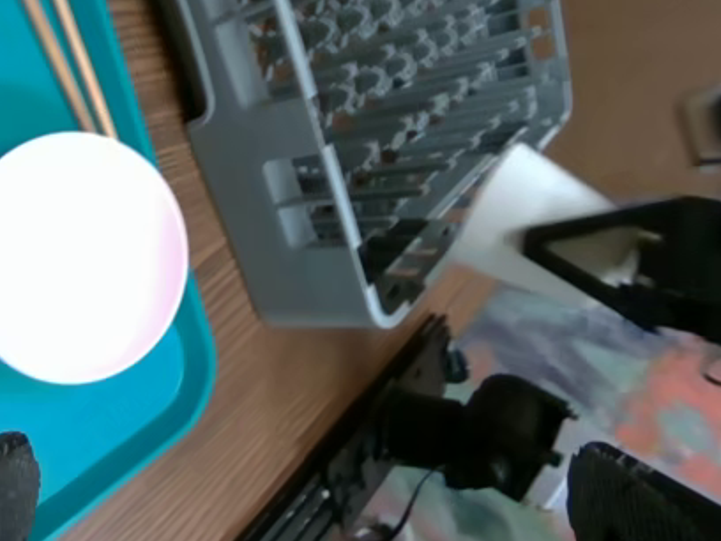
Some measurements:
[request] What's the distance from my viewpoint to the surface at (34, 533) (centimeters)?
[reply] approx. 28.8 centimeters
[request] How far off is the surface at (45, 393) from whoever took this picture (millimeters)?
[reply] approx. 295 millimeters
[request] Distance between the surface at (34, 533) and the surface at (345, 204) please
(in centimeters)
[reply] approx. 24.9 centimeters
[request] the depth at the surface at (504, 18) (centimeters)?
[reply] approx. 68.8 centimeters
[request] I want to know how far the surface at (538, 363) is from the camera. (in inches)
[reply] approx. 42.6 inches
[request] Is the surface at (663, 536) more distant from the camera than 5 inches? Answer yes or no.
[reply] no
